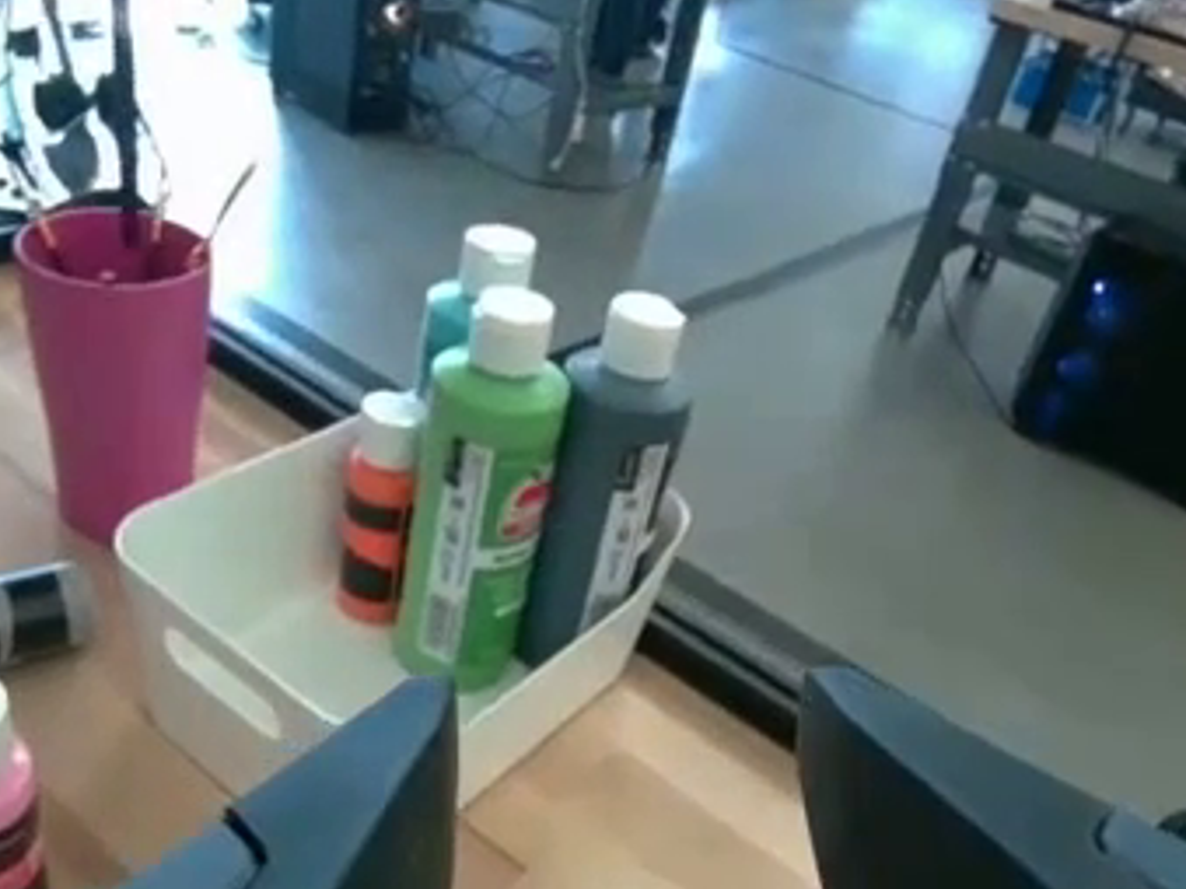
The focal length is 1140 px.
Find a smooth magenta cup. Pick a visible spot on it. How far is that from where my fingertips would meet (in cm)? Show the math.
Where the fingertips would meet: pixel (656, 726), depth ≈ 10.9 cm
Smooth magenta cup: pixel (113, 295), depth ≈ 43.5 cm
Forward = object depth − fingertip depth = 43.5 − 10.9 = 32.6 cm
Right of the fingertips ≈ -17.6 cm
Down from the fingertips ≈ -10.9 cm
Total distance = √(forward² + right² + down²) = √(32.6² + (-17.6)² + (-10.9)²) = 38.6 cm
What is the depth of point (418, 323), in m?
2.595
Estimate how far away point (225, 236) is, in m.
2.795
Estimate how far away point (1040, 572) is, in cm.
219.6
